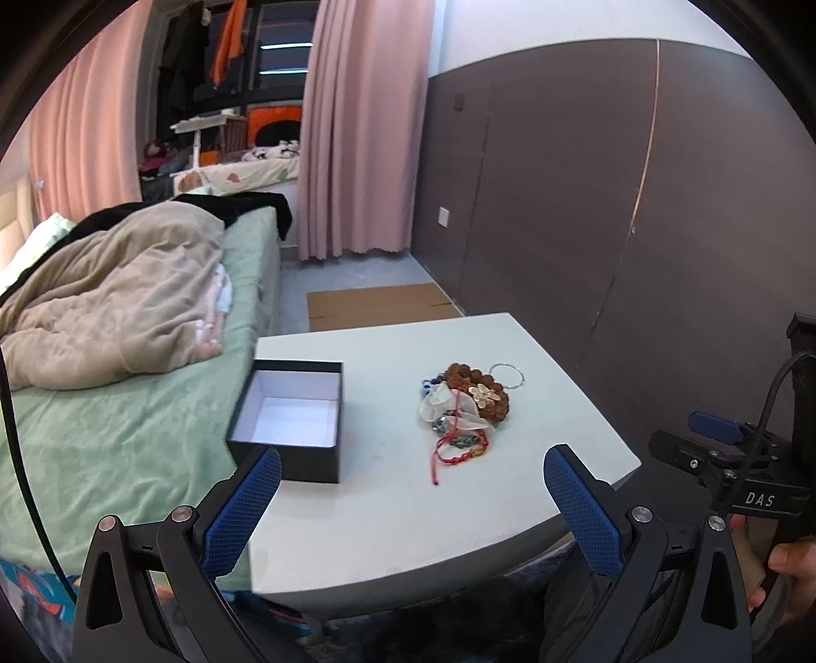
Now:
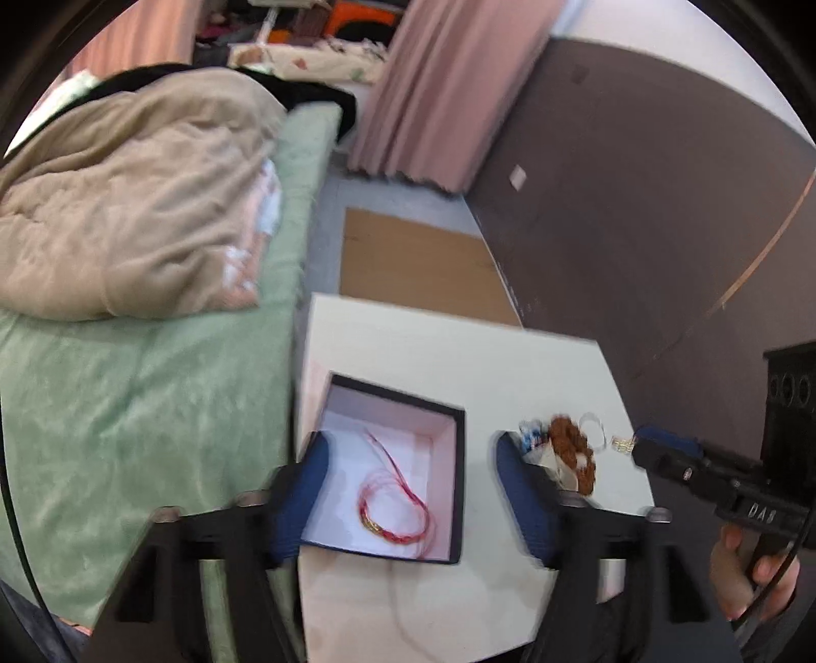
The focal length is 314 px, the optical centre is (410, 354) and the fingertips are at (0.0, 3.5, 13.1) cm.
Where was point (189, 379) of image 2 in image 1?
[181, 400]
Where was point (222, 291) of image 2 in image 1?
[196, 347]
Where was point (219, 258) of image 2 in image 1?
[192, 327]
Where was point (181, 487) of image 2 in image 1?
[174, 457]
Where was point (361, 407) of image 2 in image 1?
[281, 383]
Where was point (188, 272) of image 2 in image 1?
[173, 338]
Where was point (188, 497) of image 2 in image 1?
[178, 461]
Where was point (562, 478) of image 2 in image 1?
[463, 406]
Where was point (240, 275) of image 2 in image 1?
[207, 335]
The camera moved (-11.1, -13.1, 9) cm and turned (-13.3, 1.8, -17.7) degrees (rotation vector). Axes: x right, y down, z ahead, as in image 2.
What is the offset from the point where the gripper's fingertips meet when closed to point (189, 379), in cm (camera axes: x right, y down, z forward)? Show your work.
In image 1: (181, 400)
Lens distortion: too large to triangulate
Estimated depth ~ 22.3 cm
Right of the camera ~ -19.2 cm
Down from the camera ~ 2.2 cm
From the fingertips = (right, down, depth) - fingertips = (-19.2, 2.2, 22.3) - (0.0, 3.5, 13.1) = (-19.2, -1.3, 9.2) cm
Between the fingers? no
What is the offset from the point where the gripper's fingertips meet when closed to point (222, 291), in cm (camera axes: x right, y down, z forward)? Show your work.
In image 1: (196, 347)
Lens distortion: too large to triangulate
Estimated depth ~ 26.2 cm
Right of the camera ~ -18.3 cm
Down from the camera ~ -6.1 cm
From the fingertips = (right, down, depth) - fingertips = (-18.3, -6.1, 26.2) - (0.0, 3.5, 13.1) = (-18.3, -9.6, 13.1) cm
Between the fingers? no
